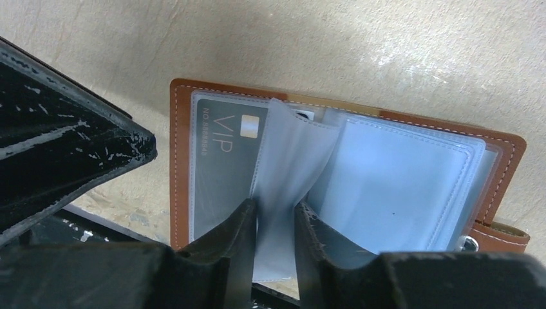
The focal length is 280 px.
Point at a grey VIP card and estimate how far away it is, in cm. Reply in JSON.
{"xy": [228, 122], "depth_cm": 13.9}
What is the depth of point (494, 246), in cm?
12.8
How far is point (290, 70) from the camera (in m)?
0.132
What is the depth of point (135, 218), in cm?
17.5
